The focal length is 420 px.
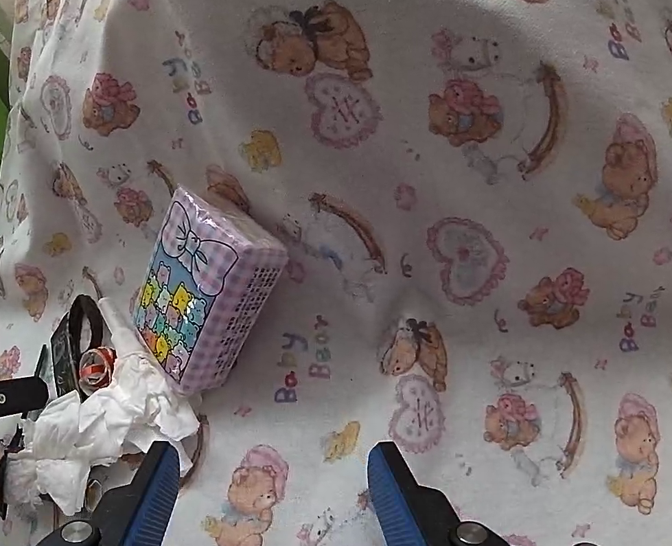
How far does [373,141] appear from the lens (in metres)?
0.143

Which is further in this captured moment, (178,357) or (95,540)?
(178,357)

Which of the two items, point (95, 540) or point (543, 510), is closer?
point (95, 540)

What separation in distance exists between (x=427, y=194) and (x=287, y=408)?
103mm

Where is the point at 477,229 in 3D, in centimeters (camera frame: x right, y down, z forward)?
(5.4, -1.8, 15.3)

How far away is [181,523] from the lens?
141mm

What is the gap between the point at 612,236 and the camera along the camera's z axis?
13.4cm

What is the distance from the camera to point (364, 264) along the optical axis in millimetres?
163

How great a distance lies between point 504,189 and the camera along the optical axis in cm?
13.8

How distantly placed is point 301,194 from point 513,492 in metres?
0.135

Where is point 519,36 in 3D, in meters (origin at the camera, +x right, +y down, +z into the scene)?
(0.055, -0.070, 0.100)

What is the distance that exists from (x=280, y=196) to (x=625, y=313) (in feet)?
0.522

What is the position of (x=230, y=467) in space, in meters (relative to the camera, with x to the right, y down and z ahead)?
(-0.042, 0.079, 0.155)

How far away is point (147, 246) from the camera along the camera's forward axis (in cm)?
20.1

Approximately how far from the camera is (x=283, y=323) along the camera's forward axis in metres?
0.184

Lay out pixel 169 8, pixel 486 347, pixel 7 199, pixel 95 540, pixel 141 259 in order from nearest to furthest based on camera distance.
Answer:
pixel 95 540
pixel 169 8
pixel 486 347
pixel 141 259
pixel 7 199

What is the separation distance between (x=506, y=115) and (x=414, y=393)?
0.333 ft

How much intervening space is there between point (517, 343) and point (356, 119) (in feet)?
0.359

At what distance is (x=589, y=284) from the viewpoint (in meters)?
0.153

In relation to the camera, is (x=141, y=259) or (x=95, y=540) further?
(x=141, y=259)

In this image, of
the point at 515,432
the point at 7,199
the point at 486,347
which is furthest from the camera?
the point at 7,199

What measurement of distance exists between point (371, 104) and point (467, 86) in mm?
33

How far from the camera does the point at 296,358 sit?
17.8cm
